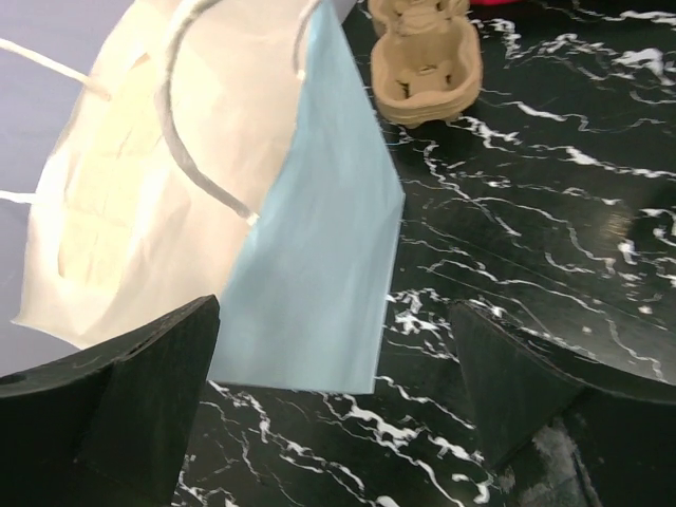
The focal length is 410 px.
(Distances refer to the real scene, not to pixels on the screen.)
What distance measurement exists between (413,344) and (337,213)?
7.65 inches

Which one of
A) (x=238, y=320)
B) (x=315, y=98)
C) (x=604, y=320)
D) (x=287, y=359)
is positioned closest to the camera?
(x=238, y=320)

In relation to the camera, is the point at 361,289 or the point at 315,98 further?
the point at 361,289

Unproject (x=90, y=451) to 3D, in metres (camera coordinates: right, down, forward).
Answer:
(-0.045, 0.035, 0.074)

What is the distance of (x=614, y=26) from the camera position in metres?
0.43

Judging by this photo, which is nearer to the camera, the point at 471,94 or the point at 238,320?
the point at 238,320

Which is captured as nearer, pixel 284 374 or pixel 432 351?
pixel 284 374

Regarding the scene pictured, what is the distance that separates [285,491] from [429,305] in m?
0.22

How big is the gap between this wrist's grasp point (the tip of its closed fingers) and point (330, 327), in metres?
0.12

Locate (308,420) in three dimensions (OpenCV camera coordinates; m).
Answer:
(-0.030, 0.159, 0.400)

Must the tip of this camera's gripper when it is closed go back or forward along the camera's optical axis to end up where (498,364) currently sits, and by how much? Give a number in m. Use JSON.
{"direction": "back", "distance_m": 0.041}

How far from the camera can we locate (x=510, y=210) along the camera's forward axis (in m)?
0.41

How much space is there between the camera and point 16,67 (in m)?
0.29

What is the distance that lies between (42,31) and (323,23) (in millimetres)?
229

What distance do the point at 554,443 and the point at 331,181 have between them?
17.7 cm

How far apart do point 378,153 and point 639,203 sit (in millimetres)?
248

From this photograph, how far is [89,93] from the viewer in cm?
24.6

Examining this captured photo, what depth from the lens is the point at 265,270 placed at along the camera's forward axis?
0.18 m

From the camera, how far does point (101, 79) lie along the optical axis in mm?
248

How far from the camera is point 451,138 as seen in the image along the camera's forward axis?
0.45 meters

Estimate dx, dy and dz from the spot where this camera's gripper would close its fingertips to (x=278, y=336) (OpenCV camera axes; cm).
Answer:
(-2.8, 2.0, 5.3)

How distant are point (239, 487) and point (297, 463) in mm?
65

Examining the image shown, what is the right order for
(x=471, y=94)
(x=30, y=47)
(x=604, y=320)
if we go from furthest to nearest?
1. (x=471, y=94)
2. (x=604, y=320)
3. (x=30, y=47)

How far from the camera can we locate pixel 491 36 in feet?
1.56

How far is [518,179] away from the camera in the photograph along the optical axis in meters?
0.41

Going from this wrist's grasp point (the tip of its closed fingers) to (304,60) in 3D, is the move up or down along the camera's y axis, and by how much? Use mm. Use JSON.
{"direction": "up", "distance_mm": 108}

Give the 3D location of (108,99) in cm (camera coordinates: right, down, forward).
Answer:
(-13.9, -9.5, 24.6)
